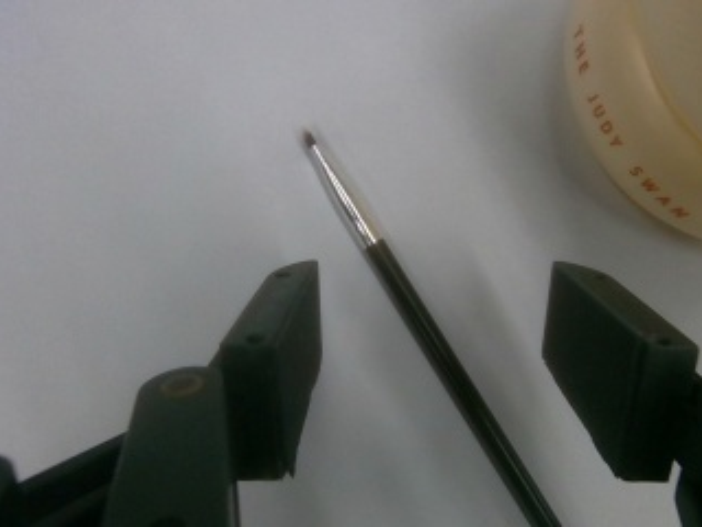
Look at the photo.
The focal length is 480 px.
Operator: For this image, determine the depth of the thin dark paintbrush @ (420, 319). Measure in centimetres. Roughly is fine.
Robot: 13 cm
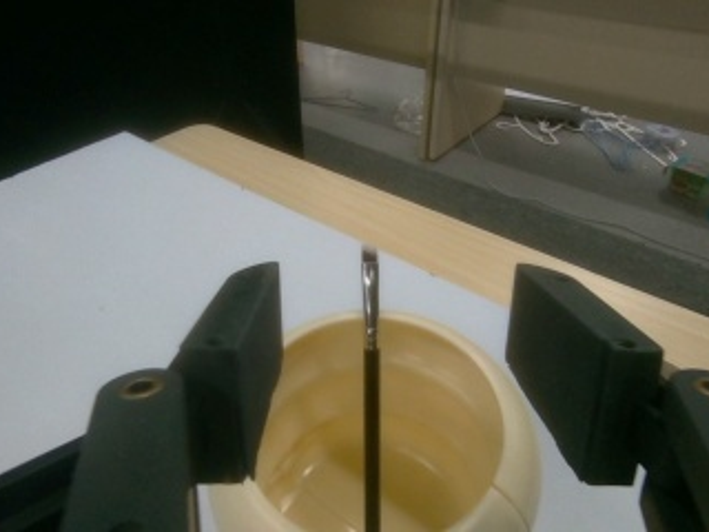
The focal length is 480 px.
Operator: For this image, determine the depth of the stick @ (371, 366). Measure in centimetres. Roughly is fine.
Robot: 17 cm
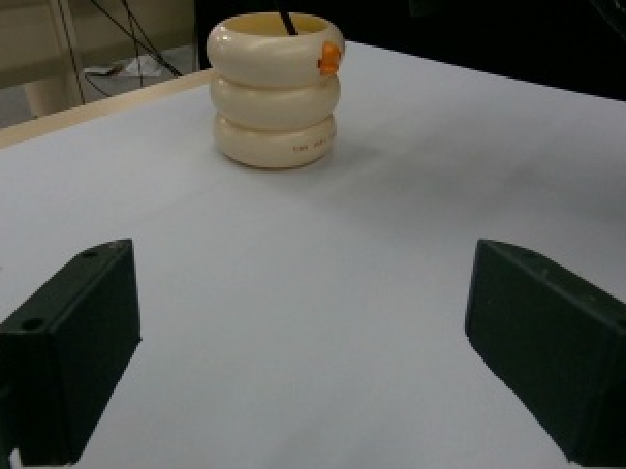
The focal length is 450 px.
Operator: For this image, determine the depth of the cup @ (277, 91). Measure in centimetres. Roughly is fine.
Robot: 31 cm
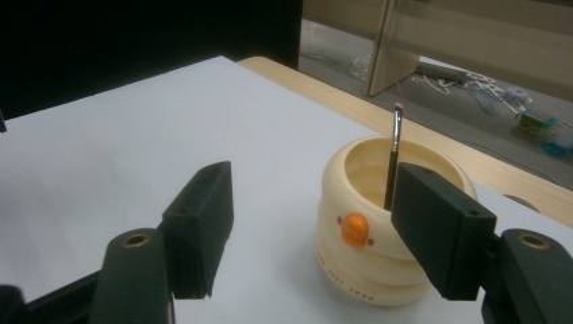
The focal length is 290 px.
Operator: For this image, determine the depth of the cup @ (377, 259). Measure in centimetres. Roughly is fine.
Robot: 19 cm
